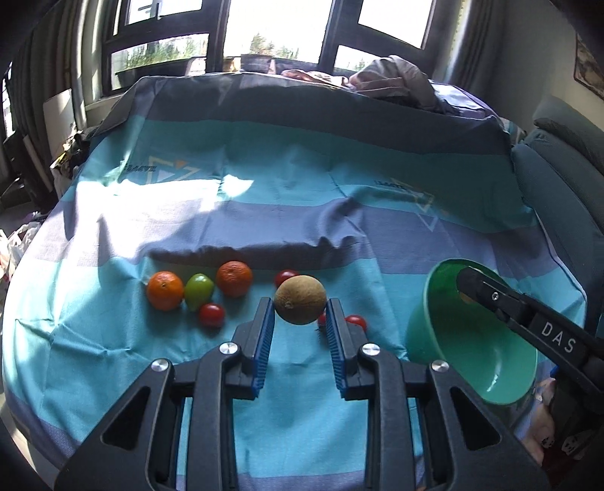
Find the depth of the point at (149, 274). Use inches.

It's 9.1 in away.

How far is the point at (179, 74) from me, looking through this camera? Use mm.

That's 813 mm.

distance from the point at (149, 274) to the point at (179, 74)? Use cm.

Approximately 118.2 cm.

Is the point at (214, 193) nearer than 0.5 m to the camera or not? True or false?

True.

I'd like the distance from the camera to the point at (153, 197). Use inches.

14.1 in or so.

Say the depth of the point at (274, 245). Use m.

I'd say 0.288 m.

